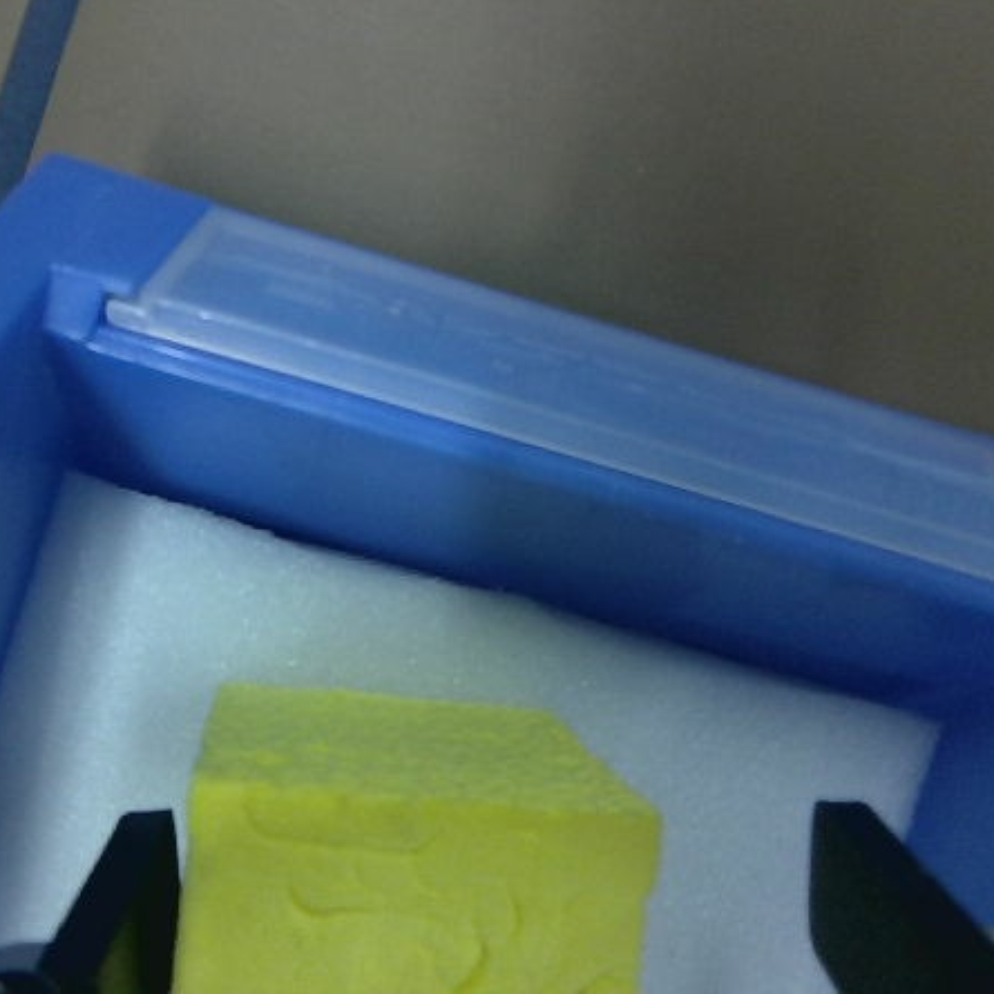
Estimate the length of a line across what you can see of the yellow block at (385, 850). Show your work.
Actual span ≈ 5.7 cm
Opposite edges: (188, 837), (656, 868)
Span in pixels = √((656 - 188)² + (868 - 837)²) = 469 px
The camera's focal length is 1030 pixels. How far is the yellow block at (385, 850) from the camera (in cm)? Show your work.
Distance = focal length × actual span / span in pixels = 1030 × 5.7 / 469 = 12.5 cm
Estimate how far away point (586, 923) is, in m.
0.13
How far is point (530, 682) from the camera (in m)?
0.19
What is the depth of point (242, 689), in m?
0.18
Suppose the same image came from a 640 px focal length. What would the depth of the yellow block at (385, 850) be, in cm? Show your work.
Distance = focal length × actual span / span in pixels = 640 × 5.7 / 469 = 7.8 cm
